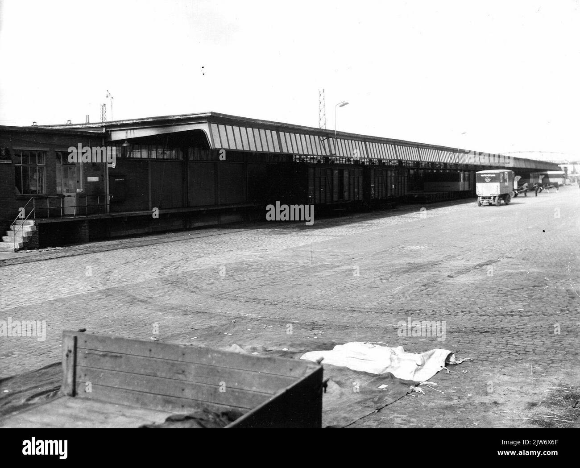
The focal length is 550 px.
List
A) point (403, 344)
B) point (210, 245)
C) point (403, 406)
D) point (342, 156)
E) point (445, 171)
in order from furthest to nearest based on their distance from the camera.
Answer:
point (445, 171) → point (342, 156) → point (210, 245) → point (403, 344) → point (403, 406)

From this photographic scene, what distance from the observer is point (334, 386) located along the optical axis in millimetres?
6285

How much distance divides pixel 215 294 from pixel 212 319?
2295 mm

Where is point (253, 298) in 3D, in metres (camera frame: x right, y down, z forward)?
(-0.78, 1.36, 11.61)

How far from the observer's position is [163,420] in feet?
13.4

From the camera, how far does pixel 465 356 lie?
740cm

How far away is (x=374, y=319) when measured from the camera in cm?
959

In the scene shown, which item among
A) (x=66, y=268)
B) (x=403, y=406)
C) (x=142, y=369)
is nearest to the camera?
(x=142, y=369)

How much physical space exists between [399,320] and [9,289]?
908 cm

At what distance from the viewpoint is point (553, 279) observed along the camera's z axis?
43.4 ft

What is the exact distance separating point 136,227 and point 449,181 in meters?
46.5

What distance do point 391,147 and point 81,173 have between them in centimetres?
2726

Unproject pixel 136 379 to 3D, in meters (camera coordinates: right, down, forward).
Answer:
(-1.20, 1.14, 4.32)

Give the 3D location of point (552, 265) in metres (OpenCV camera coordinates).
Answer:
(7.37, 0.88, 15.43)

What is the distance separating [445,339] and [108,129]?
2092cm

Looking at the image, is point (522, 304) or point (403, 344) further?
point (522, 304)

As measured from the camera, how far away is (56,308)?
10.7m

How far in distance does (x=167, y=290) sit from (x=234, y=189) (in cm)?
2103

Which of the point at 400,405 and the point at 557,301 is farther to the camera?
the point at 557,301

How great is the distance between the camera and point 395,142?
45469mm

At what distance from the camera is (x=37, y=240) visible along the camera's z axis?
20766 millimetres

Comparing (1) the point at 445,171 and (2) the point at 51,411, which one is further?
(1) the point at 445,171

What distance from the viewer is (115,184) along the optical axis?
25.5m
